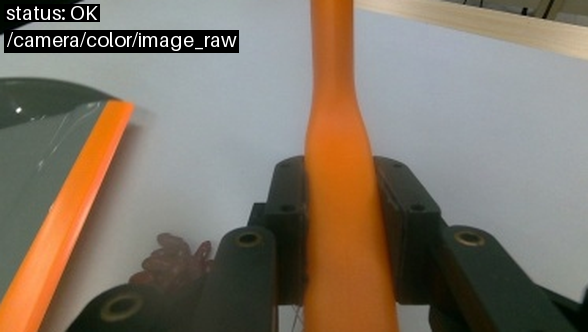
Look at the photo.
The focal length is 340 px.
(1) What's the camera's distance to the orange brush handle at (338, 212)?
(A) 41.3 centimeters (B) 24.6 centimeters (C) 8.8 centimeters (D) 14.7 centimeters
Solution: C
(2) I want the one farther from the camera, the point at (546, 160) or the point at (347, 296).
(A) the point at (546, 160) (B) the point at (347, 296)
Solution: A
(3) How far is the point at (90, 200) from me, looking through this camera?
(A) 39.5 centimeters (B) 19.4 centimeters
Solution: B
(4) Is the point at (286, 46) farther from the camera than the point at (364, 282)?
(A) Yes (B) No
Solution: A
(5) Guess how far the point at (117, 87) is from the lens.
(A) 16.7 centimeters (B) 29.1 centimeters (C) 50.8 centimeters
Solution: B
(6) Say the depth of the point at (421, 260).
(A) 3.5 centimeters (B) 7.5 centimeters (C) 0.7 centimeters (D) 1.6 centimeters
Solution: B
